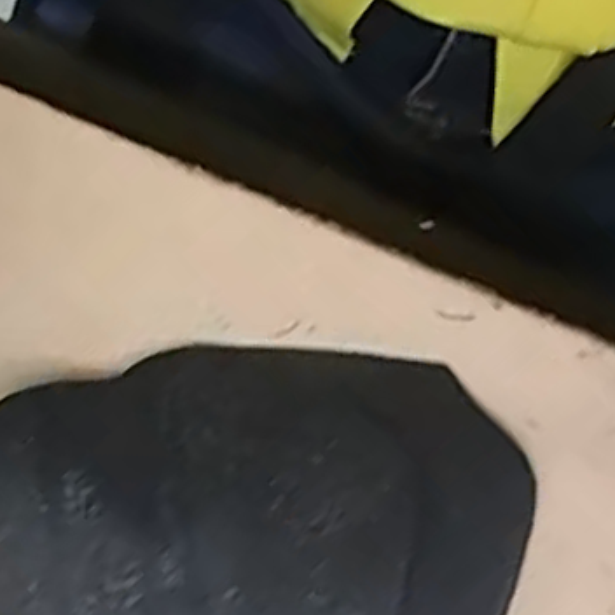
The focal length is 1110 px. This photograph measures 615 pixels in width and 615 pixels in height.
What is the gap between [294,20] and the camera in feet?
1.372

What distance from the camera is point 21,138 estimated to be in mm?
287

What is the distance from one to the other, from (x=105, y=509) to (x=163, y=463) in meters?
0.016

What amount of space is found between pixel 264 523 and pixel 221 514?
1.0 centimetres

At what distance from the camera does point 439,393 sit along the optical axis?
27.4 centimetres

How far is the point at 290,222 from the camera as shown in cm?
28.6

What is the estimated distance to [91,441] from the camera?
258mm

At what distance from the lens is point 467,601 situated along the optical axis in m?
0.255

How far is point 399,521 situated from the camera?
0.254 meters

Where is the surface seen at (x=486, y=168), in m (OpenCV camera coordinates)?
(0.066, -0.052, 0.407)

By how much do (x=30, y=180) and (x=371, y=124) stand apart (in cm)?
15.6

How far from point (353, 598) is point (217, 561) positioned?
1.24 inches

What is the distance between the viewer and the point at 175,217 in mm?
284

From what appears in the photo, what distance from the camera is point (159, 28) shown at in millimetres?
411

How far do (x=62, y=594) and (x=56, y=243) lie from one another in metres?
0.086

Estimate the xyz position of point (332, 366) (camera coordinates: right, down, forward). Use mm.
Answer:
(6, 14, 274)

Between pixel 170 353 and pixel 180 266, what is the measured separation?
2.3 cm

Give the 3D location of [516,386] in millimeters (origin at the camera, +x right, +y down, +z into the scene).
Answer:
(52, 20, 278)
